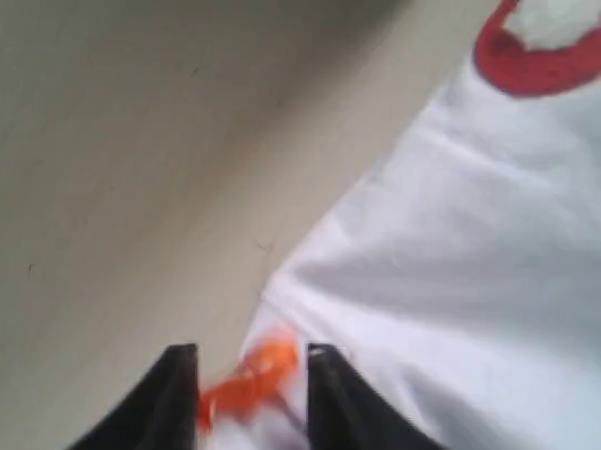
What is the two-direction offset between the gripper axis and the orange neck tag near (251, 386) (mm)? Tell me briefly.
Shift 1 mm to the right and 85 mm down.

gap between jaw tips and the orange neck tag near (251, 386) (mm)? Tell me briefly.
Close to 145 mm.

